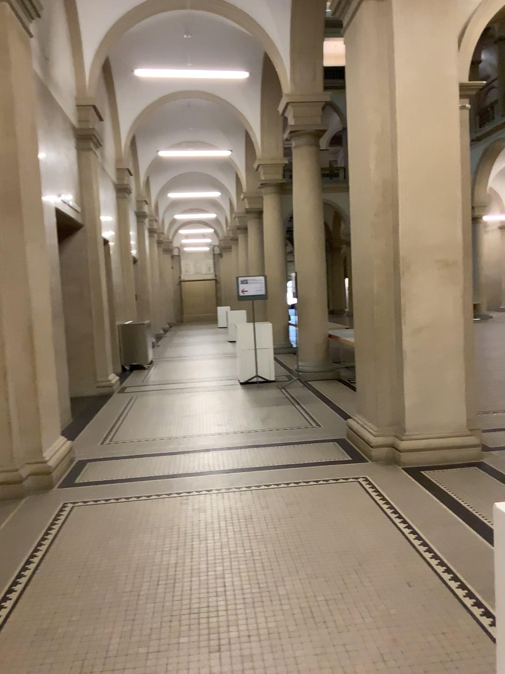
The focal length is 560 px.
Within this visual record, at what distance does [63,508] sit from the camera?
4094mm

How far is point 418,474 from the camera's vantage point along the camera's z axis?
4414 millimetres

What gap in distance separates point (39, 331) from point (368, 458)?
2.99 meters

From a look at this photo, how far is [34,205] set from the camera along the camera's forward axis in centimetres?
457

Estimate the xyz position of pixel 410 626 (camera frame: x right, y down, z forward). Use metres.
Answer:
(0.70, 1.29, 2.48)

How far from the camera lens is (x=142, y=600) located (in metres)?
2.80

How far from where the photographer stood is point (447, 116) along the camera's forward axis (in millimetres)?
4594

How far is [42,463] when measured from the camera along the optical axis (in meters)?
4.72

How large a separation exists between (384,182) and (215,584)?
350 centimetres

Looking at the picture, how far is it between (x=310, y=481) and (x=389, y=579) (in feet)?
5.04

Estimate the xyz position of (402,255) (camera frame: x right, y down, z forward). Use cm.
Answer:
(126, -67, 471)

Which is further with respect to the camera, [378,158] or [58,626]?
[378,158]

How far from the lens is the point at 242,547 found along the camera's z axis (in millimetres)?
3316

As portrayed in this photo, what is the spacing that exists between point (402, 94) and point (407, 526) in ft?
11.3

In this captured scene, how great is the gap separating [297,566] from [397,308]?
2.50 m

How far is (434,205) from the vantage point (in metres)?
4.66

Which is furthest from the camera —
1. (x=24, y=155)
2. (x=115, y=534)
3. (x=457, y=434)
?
(x=457, y=434)

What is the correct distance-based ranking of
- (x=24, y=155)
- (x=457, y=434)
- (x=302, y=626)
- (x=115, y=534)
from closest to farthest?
1. (x=302, y=626)
2. (x=115, y=534)
3. (x=24, y=155)
4. (x=457, y=434)

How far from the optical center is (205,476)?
4605 millimetres

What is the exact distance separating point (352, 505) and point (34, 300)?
301 cm

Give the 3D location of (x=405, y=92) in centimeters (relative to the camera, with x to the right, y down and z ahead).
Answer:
(127, -203, 468)

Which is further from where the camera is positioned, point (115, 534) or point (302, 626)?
point (115, 534)
